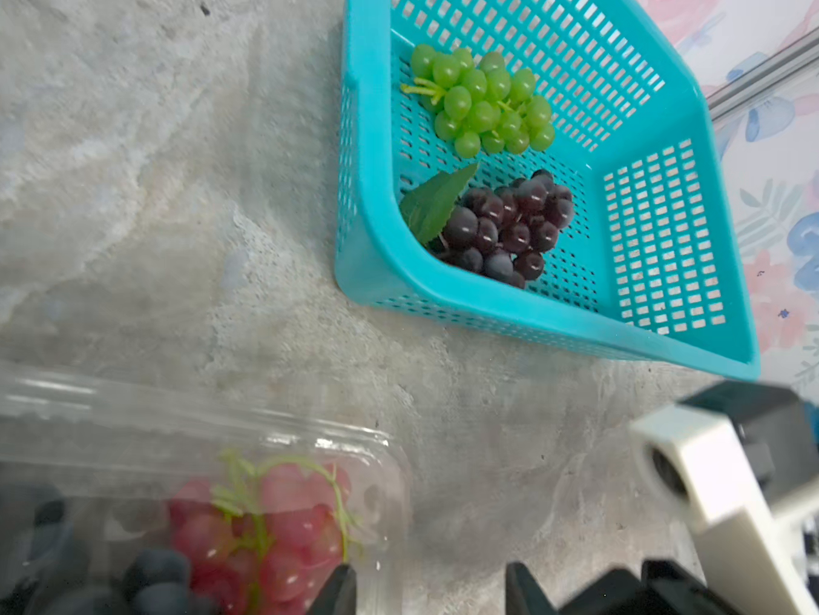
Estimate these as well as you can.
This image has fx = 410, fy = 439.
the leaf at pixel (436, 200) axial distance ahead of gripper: 6.3 in
